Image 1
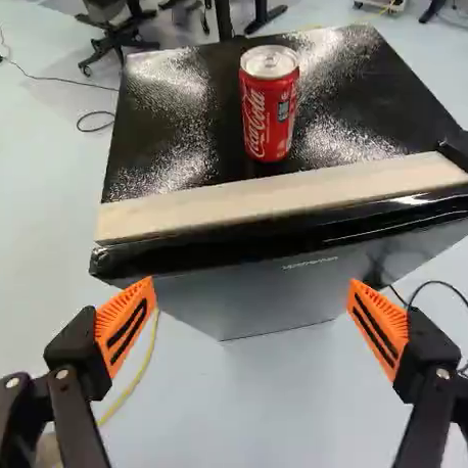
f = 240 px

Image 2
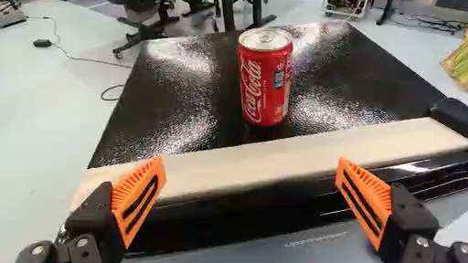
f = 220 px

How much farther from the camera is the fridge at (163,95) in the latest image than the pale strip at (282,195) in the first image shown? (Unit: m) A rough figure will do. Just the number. 0.05
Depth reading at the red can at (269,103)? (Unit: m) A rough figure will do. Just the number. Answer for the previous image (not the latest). 0.23
